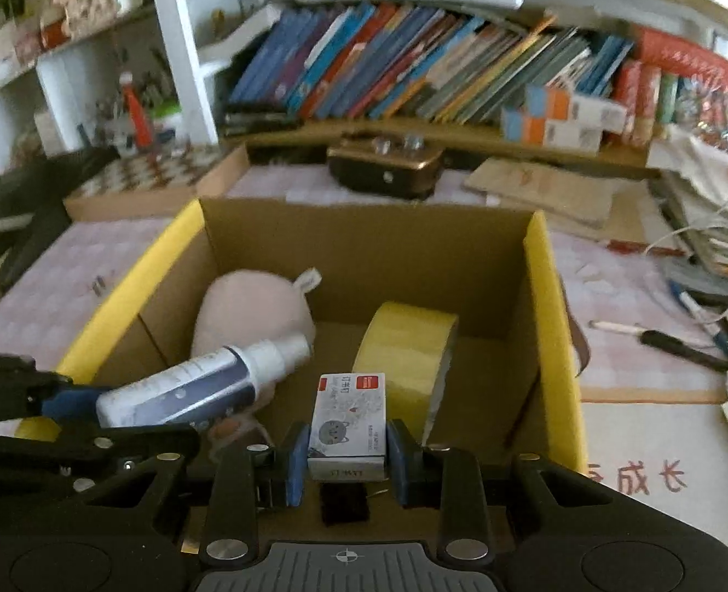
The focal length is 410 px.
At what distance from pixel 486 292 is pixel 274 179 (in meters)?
0.386

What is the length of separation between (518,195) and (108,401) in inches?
18.52

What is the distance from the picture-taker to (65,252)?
48.5 centimetres

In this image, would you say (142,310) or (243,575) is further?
(142,310)

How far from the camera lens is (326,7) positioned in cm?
50.3

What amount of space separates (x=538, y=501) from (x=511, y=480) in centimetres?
1.7

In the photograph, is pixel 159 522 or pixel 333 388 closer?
pixel 159 522

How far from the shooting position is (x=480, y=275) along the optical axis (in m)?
0.270

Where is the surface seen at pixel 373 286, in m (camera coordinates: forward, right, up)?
(0.299, 0.007, 0.007)

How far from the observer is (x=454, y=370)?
293 millimetres

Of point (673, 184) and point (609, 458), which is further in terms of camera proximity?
point (673, 184)

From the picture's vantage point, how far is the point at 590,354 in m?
0.294

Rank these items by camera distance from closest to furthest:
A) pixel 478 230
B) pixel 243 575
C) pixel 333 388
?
pixel 243 575, pixel 333 388, pixel 478 230

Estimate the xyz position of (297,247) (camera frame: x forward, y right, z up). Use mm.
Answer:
(288, -47, 35)

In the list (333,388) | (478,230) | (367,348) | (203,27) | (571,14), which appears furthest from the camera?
(203,27)

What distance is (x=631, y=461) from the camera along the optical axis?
0.222 m

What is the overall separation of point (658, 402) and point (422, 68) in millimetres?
526

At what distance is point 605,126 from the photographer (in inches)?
18.73

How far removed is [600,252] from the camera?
391mm

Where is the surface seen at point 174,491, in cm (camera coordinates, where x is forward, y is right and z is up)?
(6.9, -3.8, -3.9)

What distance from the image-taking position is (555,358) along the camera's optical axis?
0.530 ft

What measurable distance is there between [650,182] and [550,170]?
0.166 metres

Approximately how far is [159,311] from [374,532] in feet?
0.633
